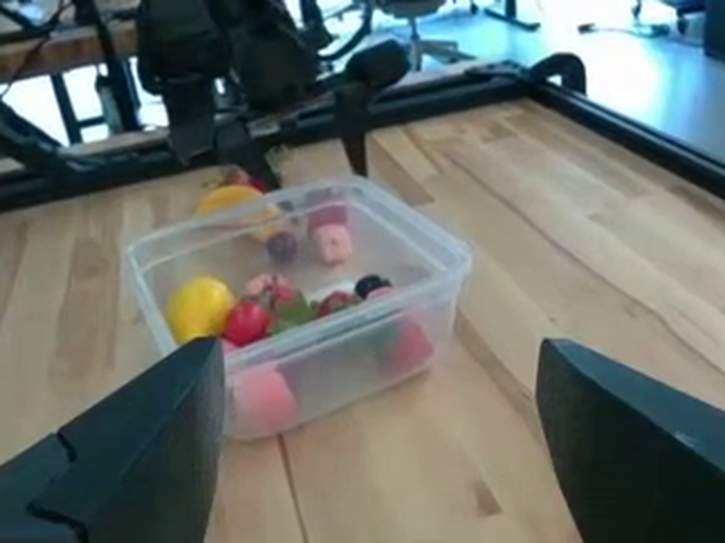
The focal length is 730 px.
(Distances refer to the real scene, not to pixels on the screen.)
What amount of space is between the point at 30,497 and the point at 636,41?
410.3 cm

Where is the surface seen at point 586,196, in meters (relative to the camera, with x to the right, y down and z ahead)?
(0.178, -0.060, 0.589)

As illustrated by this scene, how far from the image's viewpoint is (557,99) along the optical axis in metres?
0.765

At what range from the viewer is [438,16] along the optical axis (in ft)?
13.193

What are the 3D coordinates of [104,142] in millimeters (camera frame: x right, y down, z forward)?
(-294, -147, 812)

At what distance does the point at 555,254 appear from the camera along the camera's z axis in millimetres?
511

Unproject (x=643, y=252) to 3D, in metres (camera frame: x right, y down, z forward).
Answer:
(0.189, -0.013, 0.499)

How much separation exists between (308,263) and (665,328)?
226 mm

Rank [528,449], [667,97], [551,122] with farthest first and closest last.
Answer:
[667,97]
[551,122]
[528,449]

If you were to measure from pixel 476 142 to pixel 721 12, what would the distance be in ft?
9.869

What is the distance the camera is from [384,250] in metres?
0.460

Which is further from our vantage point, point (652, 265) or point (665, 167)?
point (665, 167)

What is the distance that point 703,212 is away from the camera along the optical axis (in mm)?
540

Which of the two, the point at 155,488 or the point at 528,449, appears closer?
the point at 155,488

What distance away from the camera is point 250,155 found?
53.5 centimetres

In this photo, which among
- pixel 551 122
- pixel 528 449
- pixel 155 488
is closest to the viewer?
pixel 155 488

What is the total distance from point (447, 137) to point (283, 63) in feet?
0.942

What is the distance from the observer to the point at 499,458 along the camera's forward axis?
0.349 metres

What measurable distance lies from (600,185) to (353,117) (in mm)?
215

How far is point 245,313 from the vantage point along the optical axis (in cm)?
41.7

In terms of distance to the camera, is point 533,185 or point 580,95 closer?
point 533,185

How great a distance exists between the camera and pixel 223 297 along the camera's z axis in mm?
433
